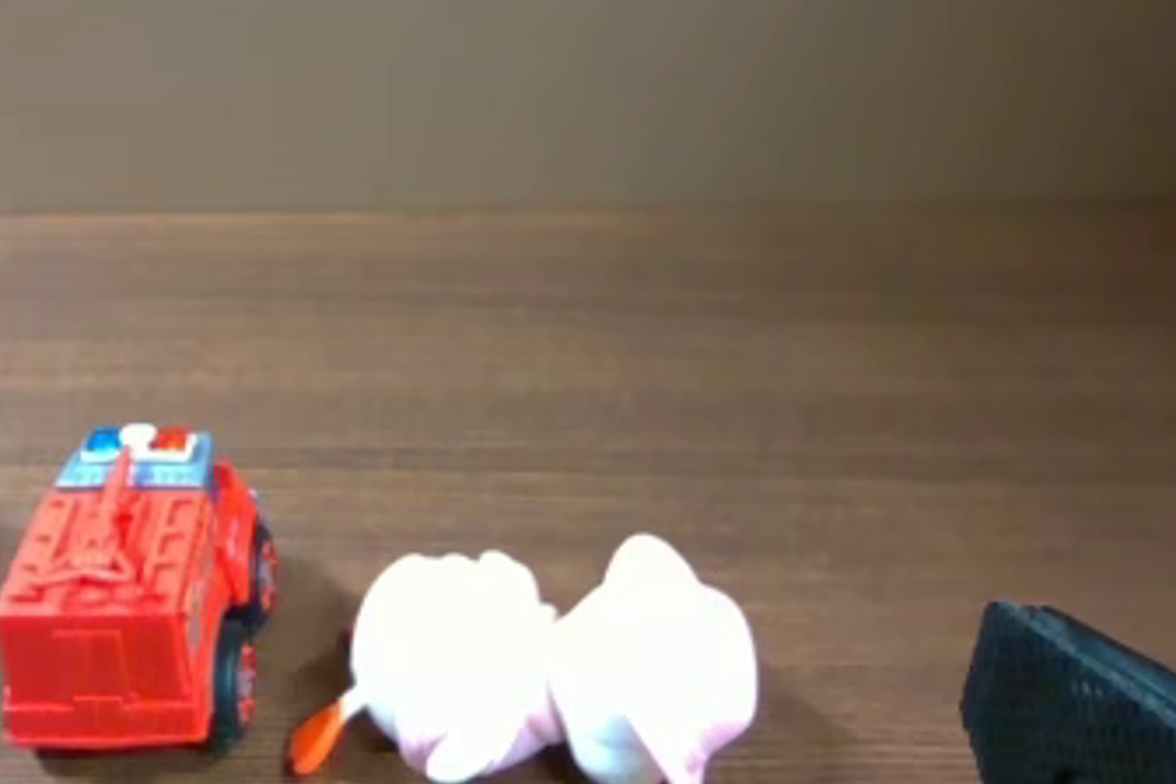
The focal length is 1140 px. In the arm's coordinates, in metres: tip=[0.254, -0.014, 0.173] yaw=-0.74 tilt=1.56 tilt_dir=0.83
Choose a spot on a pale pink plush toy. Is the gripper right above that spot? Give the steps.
Pale pink plush toy: pixel (491, 677)
Where the gripper would land: below the picture
Gap right in the picture ≈ 0.008 m
Gap up in the picture ≈ 0.143 m
Picture right, in the arm's axes = (cos(yaw), sin(yaw)) = (cos(-0.74), sin(-0.74)) = (0.738, -0.674)
Picture up, in the arm's axes = (-sin(yaw), cos(yaw)) = (0.674, 0.738)
Move = gap right × picture right + gap up × picture up = 0.008 × (0.738, -0.674) + 0.143 × (0.674, 0.738) = (0.102, 0.100) m
New position = tip + move = (0.254, -0.014) + (0.102, 0.100) = (0.356, 0.086) m
Length of the move = √(0.102² + 0.100²) = 0.143 m
Lined up (within 0.02 m)? 0.143 ≥ 0.02, so no
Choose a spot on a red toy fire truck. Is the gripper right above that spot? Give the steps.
Red toy fire truck: pixel (141, 575)
Where the gripper would land: below the picture
Gap right in the picture ≈ -0.078 m
Gap up in the picture ≈ 0.144 m
Picture right, in the arm's axes = (cos(yaw), sin(yaw)) = (cos(-0.74), sin(-0.74)) = (0.738, -0.674)
Picture up, in the arm's axes = (-sin(yaw), cos(yaw)) = (0.674, 0.738)
Move = gap right × picture right + gap up × picture up = -0.078 × (0.738, -0.674) + 0.144 × (0.674, 0.738) = (0.039, 0.159) m
New position = tip + move = (0.254, -0.014) + (0.039, 0.159) = (0.293, 0.145) m
Length of the move = √(0.039² + 0.159²) = 0.164 m
Lined up (within 0.02 m)? 0.164 ≥ 0.02, so no
